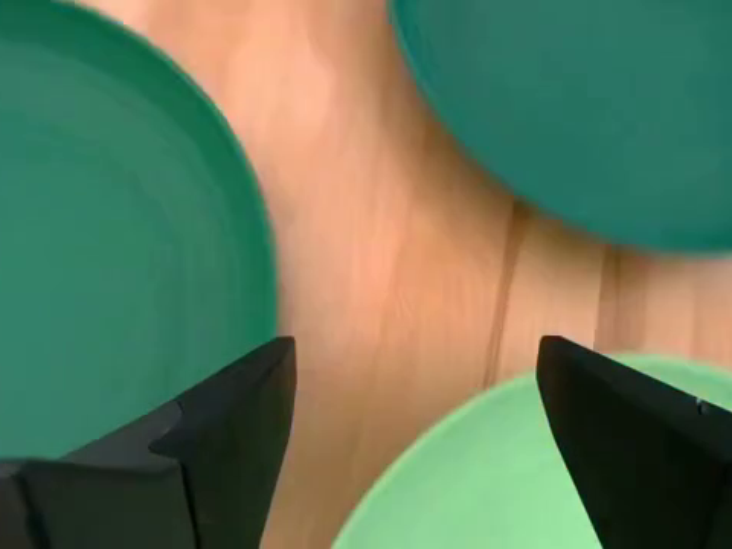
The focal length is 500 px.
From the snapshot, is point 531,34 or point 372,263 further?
point 531,34

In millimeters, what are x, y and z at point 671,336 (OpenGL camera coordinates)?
(141, -29, -225)

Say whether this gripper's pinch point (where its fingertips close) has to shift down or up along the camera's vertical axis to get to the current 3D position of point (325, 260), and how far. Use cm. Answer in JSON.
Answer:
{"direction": "up", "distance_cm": 2.6}

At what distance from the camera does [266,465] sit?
3.37 inches

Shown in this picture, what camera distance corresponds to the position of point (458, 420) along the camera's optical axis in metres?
0.188

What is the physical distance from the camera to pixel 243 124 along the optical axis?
22.3cm

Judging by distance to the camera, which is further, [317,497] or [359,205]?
[359,205]

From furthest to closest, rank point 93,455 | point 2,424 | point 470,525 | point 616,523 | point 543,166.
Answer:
1. point 543,166
2. point 470,525
3. point 2,424
4. point 616,523
5. point 93,455

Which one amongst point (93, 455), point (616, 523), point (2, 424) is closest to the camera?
point (93, 455)

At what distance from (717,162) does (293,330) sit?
0.712ft

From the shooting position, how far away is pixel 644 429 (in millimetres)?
71

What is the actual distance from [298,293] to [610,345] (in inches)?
5.57

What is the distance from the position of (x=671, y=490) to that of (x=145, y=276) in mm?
181

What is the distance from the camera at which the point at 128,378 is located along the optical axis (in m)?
0.183

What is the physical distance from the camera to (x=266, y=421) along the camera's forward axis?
0.084 m

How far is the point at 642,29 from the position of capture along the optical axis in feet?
0.832

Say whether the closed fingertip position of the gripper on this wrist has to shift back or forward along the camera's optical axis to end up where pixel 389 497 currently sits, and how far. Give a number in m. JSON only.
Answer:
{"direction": "forward", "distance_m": 0.074}

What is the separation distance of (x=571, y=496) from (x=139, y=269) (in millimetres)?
198

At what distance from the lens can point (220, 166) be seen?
0.628 ft

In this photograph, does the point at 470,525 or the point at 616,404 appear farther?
the point at 470,525

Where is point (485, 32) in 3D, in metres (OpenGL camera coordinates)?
(0.059, 0.119, -0.241)

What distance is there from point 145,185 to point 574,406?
0.177 m

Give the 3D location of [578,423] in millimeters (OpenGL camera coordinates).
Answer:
(39, -27, -89)

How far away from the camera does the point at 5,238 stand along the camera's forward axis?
0.629 feet

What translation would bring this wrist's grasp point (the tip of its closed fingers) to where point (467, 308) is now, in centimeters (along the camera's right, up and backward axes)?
(3.3, 0.5, -10.7)

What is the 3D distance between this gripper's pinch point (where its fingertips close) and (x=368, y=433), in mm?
101

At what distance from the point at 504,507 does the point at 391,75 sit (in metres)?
0.199
